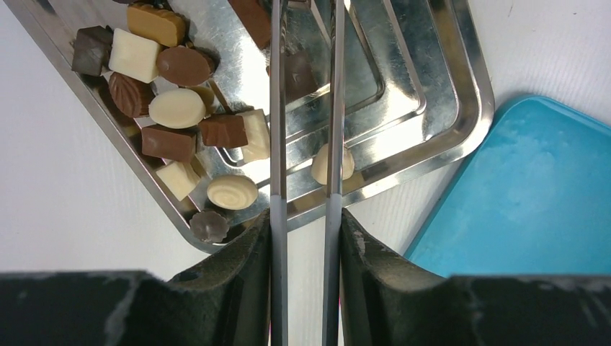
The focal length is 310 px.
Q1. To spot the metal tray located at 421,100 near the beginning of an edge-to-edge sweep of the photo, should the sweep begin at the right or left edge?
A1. right

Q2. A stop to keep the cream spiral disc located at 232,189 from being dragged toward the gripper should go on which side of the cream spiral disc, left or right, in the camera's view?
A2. right

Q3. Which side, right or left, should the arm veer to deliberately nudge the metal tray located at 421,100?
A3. right

